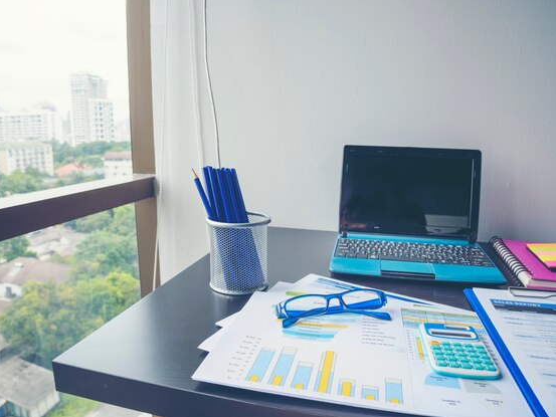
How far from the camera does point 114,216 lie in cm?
122

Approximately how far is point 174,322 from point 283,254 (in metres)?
0.36

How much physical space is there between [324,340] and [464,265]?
410 mm

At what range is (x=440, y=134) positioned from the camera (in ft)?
3.48

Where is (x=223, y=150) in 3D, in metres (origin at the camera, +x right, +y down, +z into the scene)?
(-0.16, -0.17, 1.22)

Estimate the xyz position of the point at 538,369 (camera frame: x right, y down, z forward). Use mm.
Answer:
(297, 184, 474)

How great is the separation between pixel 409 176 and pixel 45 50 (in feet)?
3.18

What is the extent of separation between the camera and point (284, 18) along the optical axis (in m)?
1.11

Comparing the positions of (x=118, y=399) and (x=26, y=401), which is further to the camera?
(x=26, y=401)

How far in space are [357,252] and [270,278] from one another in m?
0.21

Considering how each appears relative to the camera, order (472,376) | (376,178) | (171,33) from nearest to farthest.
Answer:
(472,376) < (376,178) < (171,33)

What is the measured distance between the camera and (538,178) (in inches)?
40.4

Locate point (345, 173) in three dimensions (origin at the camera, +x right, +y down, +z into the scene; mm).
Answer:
(164, -85, 1008)

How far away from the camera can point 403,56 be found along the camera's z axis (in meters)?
1.05

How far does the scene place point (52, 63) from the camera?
1089 millimetres

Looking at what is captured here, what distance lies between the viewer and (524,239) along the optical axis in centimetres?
105

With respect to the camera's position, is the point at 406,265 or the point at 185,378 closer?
the point at 185,378

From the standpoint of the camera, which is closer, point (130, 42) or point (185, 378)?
point (185, 378)

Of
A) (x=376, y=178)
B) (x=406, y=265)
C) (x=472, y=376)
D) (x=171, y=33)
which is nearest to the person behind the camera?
(x=472, y=376)

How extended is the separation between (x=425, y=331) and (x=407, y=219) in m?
0.46

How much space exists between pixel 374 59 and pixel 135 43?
0.71 m

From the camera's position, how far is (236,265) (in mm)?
720

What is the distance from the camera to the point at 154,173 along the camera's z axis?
1305 millimetres
